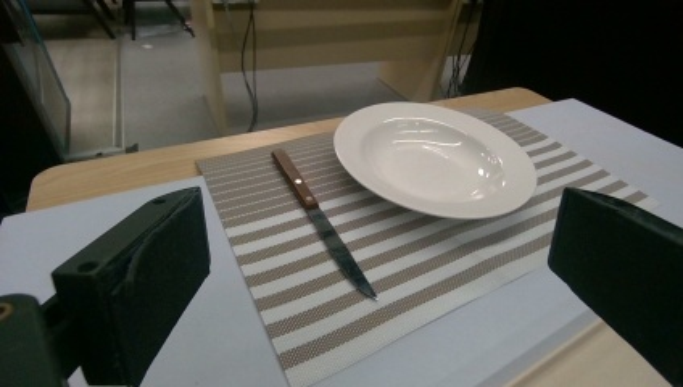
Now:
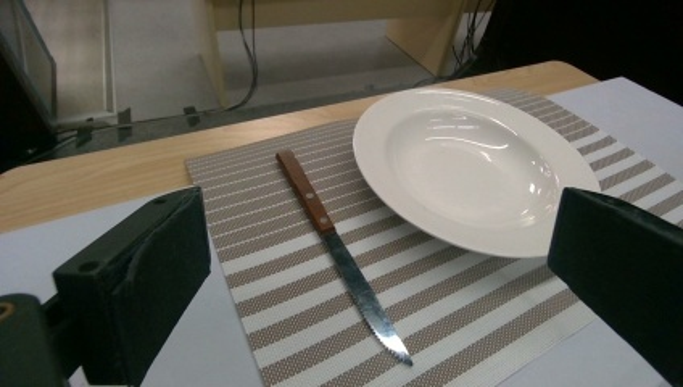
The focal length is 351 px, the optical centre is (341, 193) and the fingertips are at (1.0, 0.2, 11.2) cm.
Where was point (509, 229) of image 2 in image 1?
[462, 202]
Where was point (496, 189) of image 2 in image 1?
[453, 176]
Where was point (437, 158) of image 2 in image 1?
[404, 156]
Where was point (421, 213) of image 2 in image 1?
[390, 191]
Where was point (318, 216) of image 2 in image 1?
[305, 195]
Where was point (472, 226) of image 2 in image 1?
[432, 200]
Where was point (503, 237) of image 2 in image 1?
[457, 208]
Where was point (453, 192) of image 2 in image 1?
[417, 179]
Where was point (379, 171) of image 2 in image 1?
[356, 163]
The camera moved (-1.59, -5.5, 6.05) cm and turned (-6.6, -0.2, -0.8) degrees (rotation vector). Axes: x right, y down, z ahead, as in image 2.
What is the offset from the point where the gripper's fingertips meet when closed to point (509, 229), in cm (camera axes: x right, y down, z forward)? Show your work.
Match in image 1: (462, 202)
Lens distortion: small
Corrected for the turn = (462, 202) rotated by (6.6, 0.2, 0.8) degrees = (464, 163)
Disparity in y = 163 - 229 = -66 px
Pixels from centre = 163 - 193 = -30 px
Depth = (focal length × move down - pixels from centre × move ahead) / disparity = (351 × (-5.5) - (-30) × 6.05) / (-66) = (-1930.5 - (-181.5)) / (-66) = -1749 / (-66) = 26.5 cm
Right of the camera = (x - centre x) × depth / focal length = (509 - 341) × 26.5 / 351 = 12.7 cm
Down from the camera = (y - centre y) × depth / focal length = (229 - 193) × 26.5 / 351 = 2.7 cm
Offset = (right, down, depth) - fingertips = (12.7, 2.7, 26.5) - (1.0, 0.2, 11.2) = (11.7, 2.5, 15.3) cm
If I closed now, would that point be between the fingertips? no
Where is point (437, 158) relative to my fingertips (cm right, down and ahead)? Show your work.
Match in image 1: (404, 156)
Lens distortion: small
Corrected for the turn = (404, 156) rotated by (6.6, 0.2, 0.8) degrees = (407, 115)
Disparity in y = 115 - 158 = -43 px
Pixels from centre = 115 - 193 = -78 px
Depth = (focal length × move down - pixels from centre × move ahead) / disparity = (351 × (-5.5) - (-78) × 6.05) / (-43) = (-1930.5 - (-471.9)) / (-43) = -1458.6 / (-43) = 33.9 cm
Right of the camera = (x - centre x) × depth / focal length = (437 - 341) × 33.9 / 351 = 9.3 cm
Down from the camera = (y - centre y) × depth / focal length = (158 - 193) × 33.9 / 351 = -3.4 cm
Offset = (right, down, depth) - fingertips = (9.3, -3.4, 33.9) - (1.0, 0.2, 11.2) = (8.3, -3.6, 22.7) cm
If I closed now, would that point be between the fingertips? no
